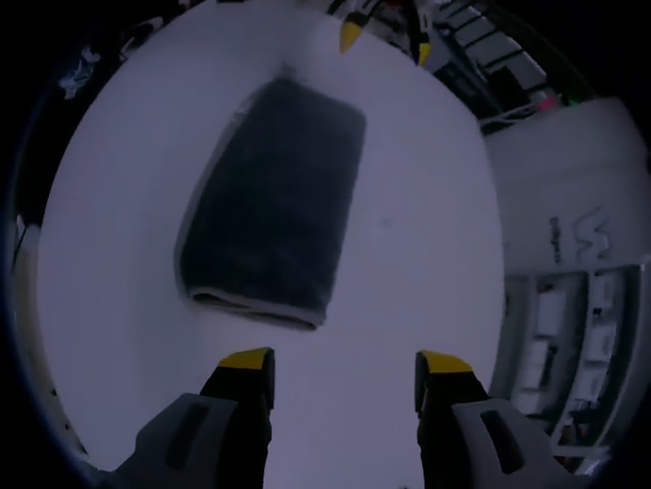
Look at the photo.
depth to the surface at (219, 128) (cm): 22.5
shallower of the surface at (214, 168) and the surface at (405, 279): surface at (214, 168)
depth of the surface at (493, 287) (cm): 56.0
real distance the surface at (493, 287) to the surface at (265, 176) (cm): 70.3
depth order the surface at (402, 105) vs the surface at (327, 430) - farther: surface at (402, 105)
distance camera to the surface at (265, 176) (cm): 22.7
